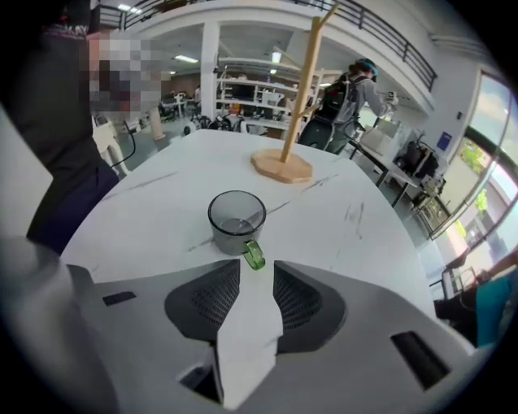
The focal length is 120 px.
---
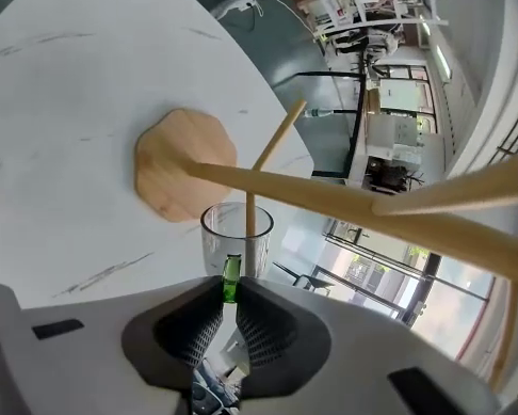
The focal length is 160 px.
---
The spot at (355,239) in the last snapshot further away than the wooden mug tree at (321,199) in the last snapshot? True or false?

True

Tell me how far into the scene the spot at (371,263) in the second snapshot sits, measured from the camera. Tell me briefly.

I'd say 335.5 cm.

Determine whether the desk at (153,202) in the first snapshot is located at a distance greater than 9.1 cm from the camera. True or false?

True

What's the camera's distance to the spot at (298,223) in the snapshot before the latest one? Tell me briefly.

Around 18.9 cm.

